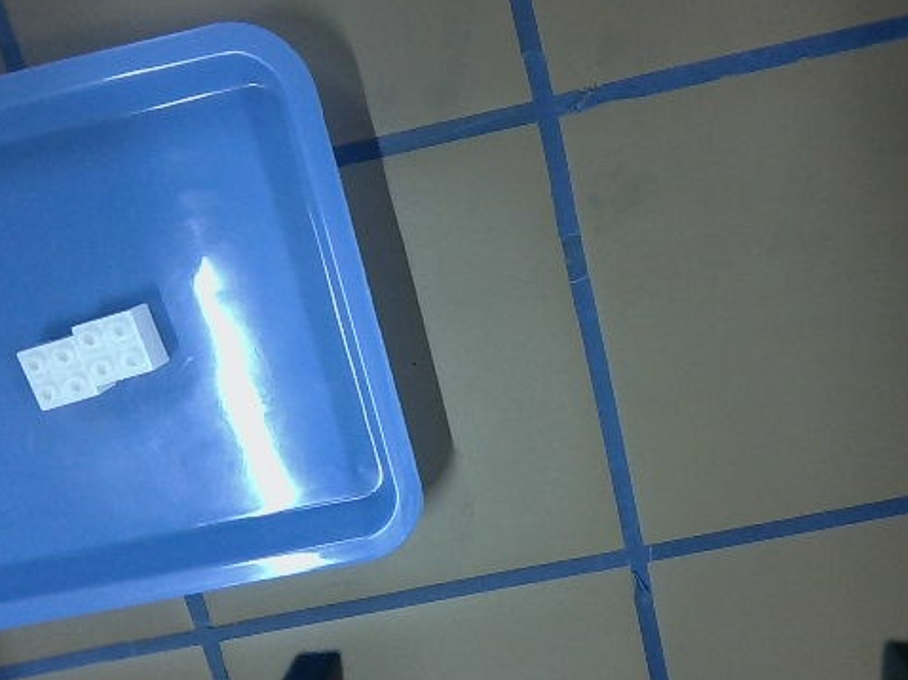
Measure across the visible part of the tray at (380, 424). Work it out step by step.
Real size: about 26.8 cm
Endpoints: (76, 58), (182, 594)
Apparent size = sqrt((182 - 76)^2 + (594 - 58)^2) = 546 px
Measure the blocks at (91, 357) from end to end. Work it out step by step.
Real size: about 6.8 cm
Endpoints: (31, 385), (157, 328)
Apparent size = sqrt((157 - 31)^2 + (385 - 328)^2) = 138 px
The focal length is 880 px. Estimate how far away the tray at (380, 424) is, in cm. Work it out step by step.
Distance = focal length * real size / apparent size = 880 * 26.8 / 546 = 43.2 cm
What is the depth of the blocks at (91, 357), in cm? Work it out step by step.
Distance = focal length * real size / apparent size = 880 * 6.8 / 138 = 43.4 cm
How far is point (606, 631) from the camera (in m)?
0.496
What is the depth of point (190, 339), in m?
0.457
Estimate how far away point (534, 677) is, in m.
0.504
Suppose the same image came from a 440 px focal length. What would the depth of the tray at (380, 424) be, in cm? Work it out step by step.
Distance = focal length * real size / apparent size = 440 * 26.8 / 546 = 21.6 cm
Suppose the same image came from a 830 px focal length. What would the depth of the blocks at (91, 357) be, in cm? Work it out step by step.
Distance = focal length * real size / apparent size = 830 * 6.8 / 138 = 40.9 cm
